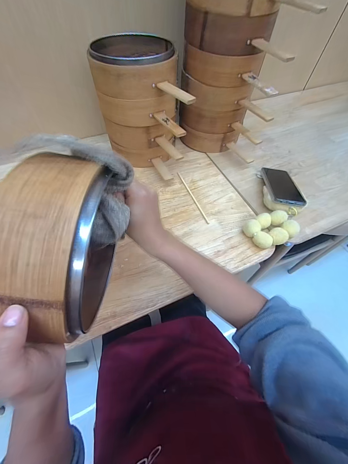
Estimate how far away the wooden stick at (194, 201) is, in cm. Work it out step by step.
Edge pixels: (178, 172), (209, 224)
True size across the line of sight ≈ 16.1 cm
Size in pixels = √((209 − 178)² + (224 − 172)²) = 61 px
Focal length ≈ 200 px
Distance = focal length × true size ÷ size in pixels = 200 × 16.1 ÷ 61 = 52.8 cm
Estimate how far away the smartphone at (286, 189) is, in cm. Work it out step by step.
Edge pixels: (261, 168), (305, 205)
True size across the line of sight ≈ 15.5 cm
Size in pixels = √((305 − 261)² + (205 − 168)²) = 57 px
Distance = focal length × true size ÷ size in pixels = 200 × 15.5 ÷ 57 = 54.4 cm
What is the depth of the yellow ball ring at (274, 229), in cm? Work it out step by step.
Edge pixels: (253, 243), (295, 220)
True size across the line of sight ≈ 11.2 cm
Size in pixels = √((295 − 253)² + (243 − 220)²) = 48 px
Distance = focal length × true size ÷ size in pixels = 200 × 11.2 ÷ 48 = 46.7 cm
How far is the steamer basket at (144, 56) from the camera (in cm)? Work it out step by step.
Edge pixels: (88, 47), (195, 98)
True size across the line of sight ≈ 26.1 cm
Size in pixels = √((195 − 88)² + (98 − 47)²) = 119 px
Distance = focal length × true size ÷ size in pixels = 200 × 26.1 ÷ 119 = 43.9 cm
